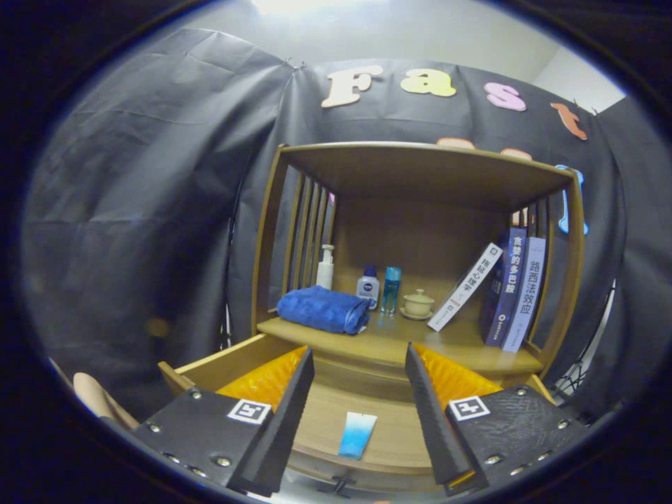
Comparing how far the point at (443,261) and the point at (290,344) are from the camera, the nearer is the point at (290,344).
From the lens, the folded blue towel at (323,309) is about 0.41 metres away.
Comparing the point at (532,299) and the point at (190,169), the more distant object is the point at (190,169).
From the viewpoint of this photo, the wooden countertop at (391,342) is 0.38 metres away.
